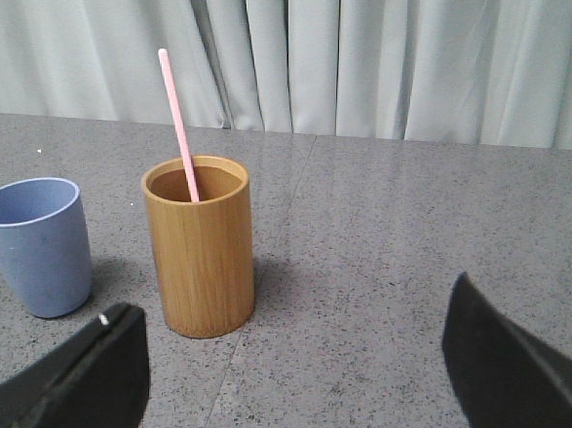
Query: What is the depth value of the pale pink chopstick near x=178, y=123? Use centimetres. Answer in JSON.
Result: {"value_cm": 38.3}
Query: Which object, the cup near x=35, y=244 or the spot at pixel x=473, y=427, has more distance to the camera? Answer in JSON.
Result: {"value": "cup near x=35, y=244"}
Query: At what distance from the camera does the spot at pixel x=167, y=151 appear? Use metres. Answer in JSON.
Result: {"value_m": 0.730}
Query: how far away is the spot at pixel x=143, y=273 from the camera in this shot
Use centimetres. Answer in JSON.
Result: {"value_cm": 47.4}
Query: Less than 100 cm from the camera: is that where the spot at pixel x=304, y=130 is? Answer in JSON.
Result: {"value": true}
